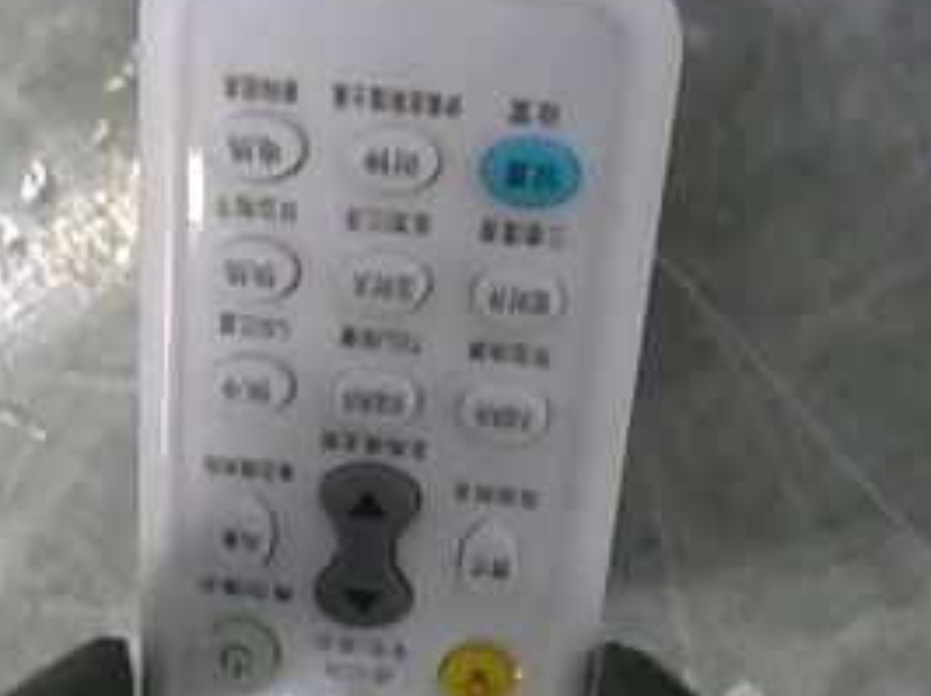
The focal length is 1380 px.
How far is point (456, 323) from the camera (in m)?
0.131
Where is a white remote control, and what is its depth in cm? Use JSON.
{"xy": [400, 117], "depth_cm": 12.5}
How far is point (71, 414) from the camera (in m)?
0.164
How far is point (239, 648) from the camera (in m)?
0.147
